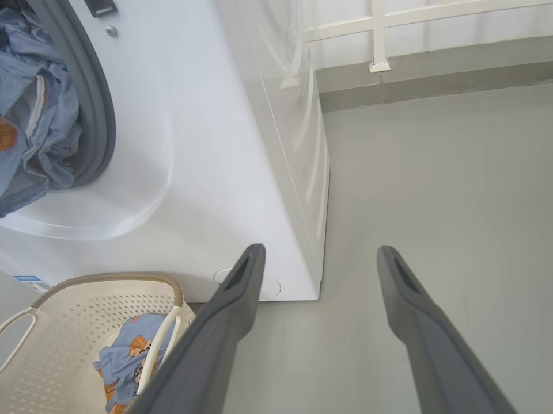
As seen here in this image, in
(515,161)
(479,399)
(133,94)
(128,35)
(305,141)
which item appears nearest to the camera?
(479,399)

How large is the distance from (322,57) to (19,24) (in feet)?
2.761

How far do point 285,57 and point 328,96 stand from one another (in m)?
0.583

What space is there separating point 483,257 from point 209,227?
44.1 cm

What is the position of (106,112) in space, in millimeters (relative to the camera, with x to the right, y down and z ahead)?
(-164, -92, 289)

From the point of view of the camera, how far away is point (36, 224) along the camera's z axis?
0.438 meters

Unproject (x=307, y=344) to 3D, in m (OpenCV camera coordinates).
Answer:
(0.049, 0.214, 0.434)

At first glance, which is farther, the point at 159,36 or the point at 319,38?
the point at 319,38

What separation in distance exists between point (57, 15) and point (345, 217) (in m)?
0.512

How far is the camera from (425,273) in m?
0.448

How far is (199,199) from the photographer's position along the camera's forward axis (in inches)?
12.85

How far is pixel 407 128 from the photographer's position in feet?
2.463

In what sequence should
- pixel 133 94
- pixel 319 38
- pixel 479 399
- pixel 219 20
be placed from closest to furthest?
1. pixel 479 399
2. pixel 219 20
3. pixel 133 94
4. pixel 319 38

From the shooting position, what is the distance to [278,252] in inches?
14.75

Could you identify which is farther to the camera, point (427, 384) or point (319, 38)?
point (319, 38)

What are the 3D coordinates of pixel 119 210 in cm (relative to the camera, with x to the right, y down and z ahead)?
(-20.4, 0.4, 39.3)

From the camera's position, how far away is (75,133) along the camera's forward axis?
305mm

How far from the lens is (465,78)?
29.67 inches

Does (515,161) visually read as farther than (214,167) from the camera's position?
Yes

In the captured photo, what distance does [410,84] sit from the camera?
2.632 ft

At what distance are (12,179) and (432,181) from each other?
2.186 feet

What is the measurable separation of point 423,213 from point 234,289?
0.548m

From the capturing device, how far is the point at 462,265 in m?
0.435
